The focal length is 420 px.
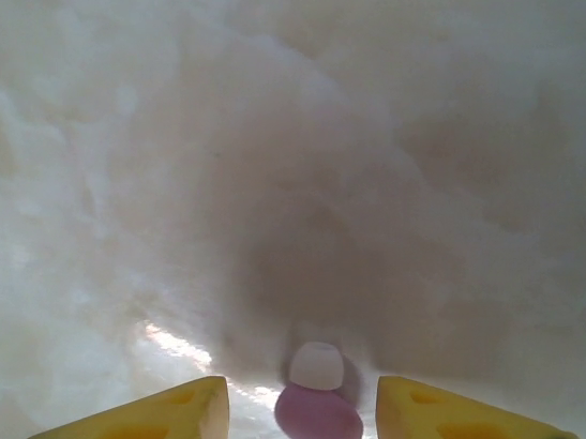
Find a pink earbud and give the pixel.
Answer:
[318,417]

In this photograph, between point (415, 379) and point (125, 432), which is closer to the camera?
point (125, 432)

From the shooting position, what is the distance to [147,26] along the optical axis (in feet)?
0.322

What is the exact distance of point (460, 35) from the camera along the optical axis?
8.9cm

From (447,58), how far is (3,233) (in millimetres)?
117

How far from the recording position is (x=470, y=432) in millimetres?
69

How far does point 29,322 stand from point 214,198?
0.064m

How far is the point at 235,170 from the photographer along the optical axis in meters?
0.100

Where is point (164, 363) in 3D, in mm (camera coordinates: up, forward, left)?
(-38, 109, 34)

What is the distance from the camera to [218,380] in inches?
3.39

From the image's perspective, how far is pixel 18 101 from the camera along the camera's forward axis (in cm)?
10.5

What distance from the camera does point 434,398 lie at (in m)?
0.077

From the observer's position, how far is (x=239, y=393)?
108 millimetres

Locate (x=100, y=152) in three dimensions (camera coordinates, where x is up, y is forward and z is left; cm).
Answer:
(1.6, 10.4, 4.7)

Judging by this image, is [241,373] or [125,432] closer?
[125,432]

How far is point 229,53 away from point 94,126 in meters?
0.038

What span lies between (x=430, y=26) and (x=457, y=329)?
68 millimetres
